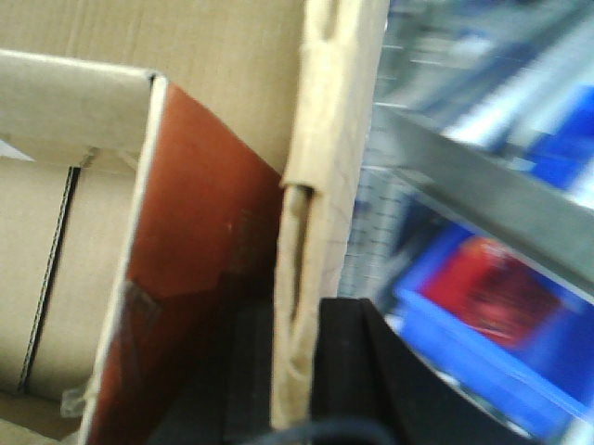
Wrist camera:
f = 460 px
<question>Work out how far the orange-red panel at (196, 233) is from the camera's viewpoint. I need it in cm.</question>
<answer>11.6 cm</answer>
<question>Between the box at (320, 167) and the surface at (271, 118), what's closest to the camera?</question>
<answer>the box at (320, 167)</answer>
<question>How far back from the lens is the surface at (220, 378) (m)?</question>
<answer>0.079 m</answer>
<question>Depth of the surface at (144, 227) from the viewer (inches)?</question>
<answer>3.6 in</answer>
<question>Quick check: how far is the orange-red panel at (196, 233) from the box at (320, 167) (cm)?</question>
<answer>4.9 cm</answer>
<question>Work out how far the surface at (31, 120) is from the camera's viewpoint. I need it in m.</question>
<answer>0.163 m</answer>
